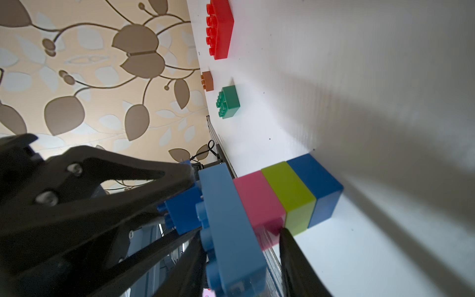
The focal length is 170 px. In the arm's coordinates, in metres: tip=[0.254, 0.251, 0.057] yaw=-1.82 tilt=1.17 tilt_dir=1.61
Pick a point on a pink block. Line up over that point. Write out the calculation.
Pink block: at (273, 200)
Going straight down, the gripper lands at: (319, 202)
Offset right in the picture ≈ -0.004 m
Offset up in the picture ≈ 0.021 m
Picture right, in the arm's axes = (cos(yaw), sin(yaw)) = (cos(-1.82), sin(-1.82)) = (-0.247, -0.969)
Picture up, in the arm's axes = (-sin(yaw), cos(yaw)) = (0.969, -0.247)
Move = offset right × picture right + offset up × picture up = -0.004 × (-0.247, -0.969) + 0.021 × (0.969, -0.247) = (0.021, -0.001) m
New position = tip + move = (0.254, 0.251) + (0.021, -0.001) = (0.275, 0.250) m
Length of the move = √(0.021² + (-0.001)²) = 0.021 m
Lined up before the move (within 0.02 m)? 0.021 ≥ 0.02, so no
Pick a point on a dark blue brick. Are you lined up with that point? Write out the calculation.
Dark blue brick: at (182, 208)
Going straight down, the gripper lands at: (319, 202)
Offset right in the picture ≈ -0.034 m
Offset up in the picture ≈ -0.003 m
Picture right, in the arm's axes = (cos(yaw), sin(yaw)) = (cos(-1.82), sin(-1.82)) = (-0.247, -0.969)
Picture up, in the arm's axes = (-sin(yaw), cos(yaw)) = (0.969, -0.247)
Move = offset right × picture right + offset up × picture up = -0.034 × (-0.247, -0.969) + (-0.003) × (0.969, -0.247) = (0.005, 0.034) m
New position = tip + move = (0.254, 0.251) + (0.005, 0.034) = (0.259, 0.285) m
Length of the move = √(0.005² + 0.034²) = 0.034 m
Lined up (within 0.02 m)? 0.034 ≥ 0.02, so no
